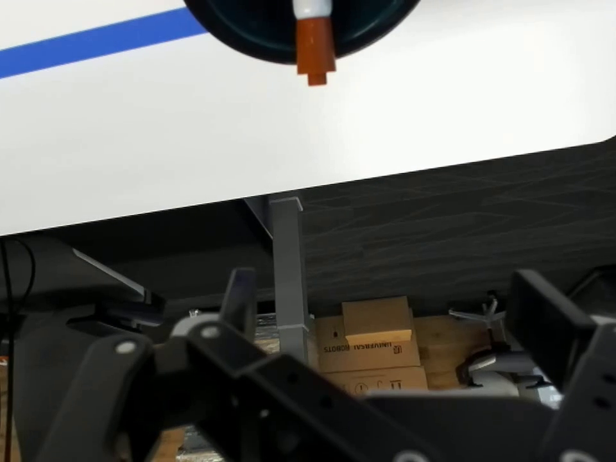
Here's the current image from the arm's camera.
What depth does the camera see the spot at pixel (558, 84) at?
Close to 397mm.
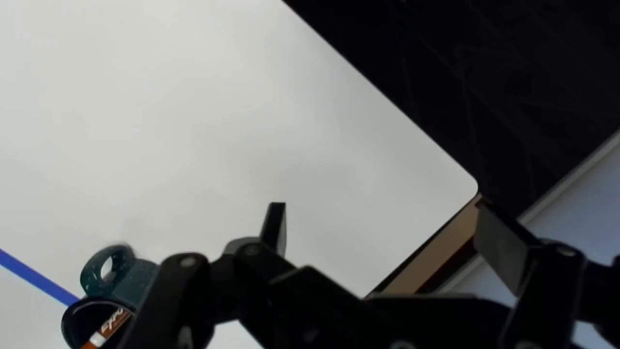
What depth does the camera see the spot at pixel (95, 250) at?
Close to 503mm.
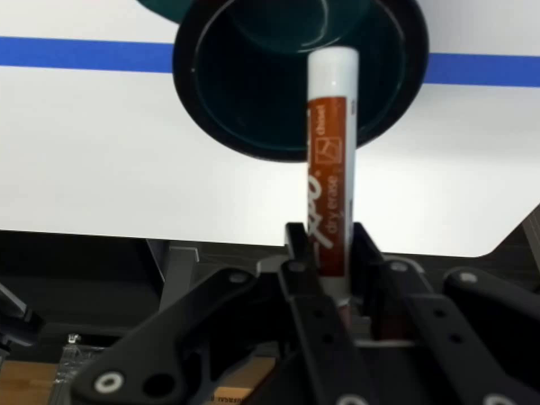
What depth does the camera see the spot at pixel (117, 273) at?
Close to 917mm.
